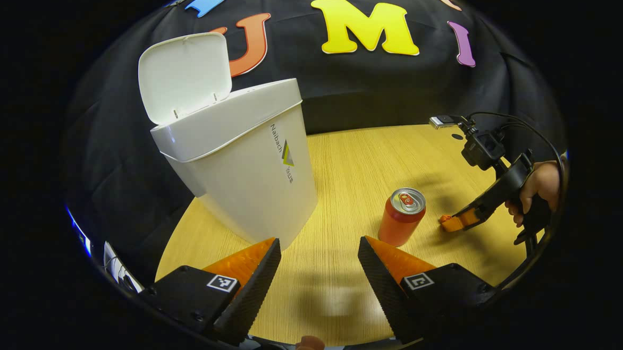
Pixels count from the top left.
<question>From where this photo was taken, how far away is the pale wood-grain tabletop at pixel (354, 157)?
[A] 72 centimetres
[B] 49 centimetres</question>
<answer>B</answer>
<question>Compare the surface at (242, 116) with the black cloth wall at pixel (354, 94): which one is closer to the camera?
[A] the black cloth wall at pixel (354, 94)
[B] the surface at (242, 116)</question>
<answer>B</answer>
<question>depth from camera for the surface at (292, 154)
[A] 38 centimetres
[B] 93 centimetres
[C] 25 centimetres
[D] 60 centimetres</question>
<answer>C</answer>
<question>What's nearer the camera in this picture, the surface at (460, 171) or the surface at (349, 118)?
[A] the surface at (349, 118)
[B] the surface at (460, 171)</question>
<answer>B</answer>
